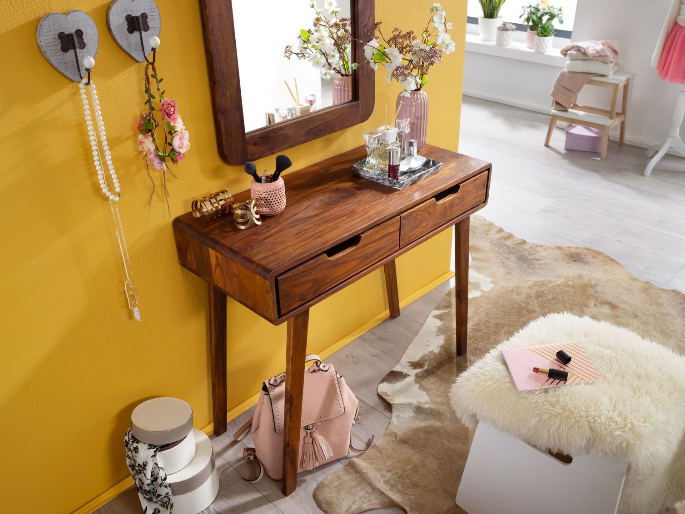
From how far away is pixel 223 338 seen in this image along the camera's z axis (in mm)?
1795

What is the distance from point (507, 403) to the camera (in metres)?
1.49

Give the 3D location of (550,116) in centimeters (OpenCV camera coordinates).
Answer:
(170, -115, 478)

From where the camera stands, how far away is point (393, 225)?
1.65 m

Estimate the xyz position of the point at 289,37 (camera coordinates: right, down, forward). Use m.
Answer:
(-0.15, -0.61, 1.63)

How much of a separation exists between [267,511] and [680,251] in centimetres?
241

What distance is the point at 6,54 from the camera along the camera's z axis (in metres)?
1.18

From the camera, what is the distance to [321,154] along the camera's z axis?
193 centimetres

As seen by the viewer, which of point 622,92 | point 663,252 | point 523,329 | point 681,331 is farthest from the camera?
point 622,92

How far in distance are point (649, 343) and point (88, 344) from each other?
5.05ft

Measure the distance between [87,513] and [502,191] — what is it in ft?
9.22

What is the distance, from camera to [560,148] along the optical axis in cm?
419

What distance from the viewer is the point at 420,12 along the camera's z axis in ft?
6.66

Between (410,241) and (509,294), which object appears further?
(509,294)

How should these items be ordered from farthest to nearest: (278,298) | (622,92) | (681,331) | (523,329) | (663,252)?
(622,92)
(663,252)
(681,331)
(523,329)
(278,298)

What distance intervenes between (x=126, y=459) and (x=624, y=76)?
12.4 ft

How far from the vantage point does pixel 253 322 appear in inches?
76.5

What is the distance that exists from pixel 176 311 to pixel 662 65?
336 centimetres

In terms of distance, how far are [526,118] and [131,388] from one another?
158 inches

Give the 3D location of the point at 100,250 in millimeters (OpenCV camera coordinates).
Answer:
(-611, -16, 1486)

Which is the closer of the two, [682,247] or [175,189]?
[175,189]

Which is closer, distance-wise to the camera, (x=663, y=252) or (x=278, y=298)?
(x=278, y=298)

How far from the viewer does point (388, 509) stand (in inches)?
67.7
